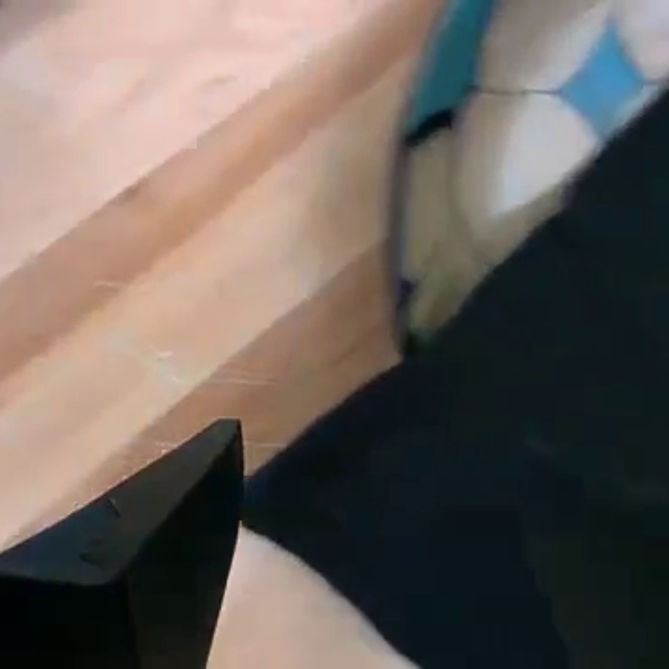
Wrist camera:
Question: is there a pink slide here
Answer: No

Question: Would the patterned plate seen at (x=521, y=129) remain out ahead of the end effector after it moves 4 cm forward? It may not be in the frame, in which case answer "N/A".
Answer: Yes

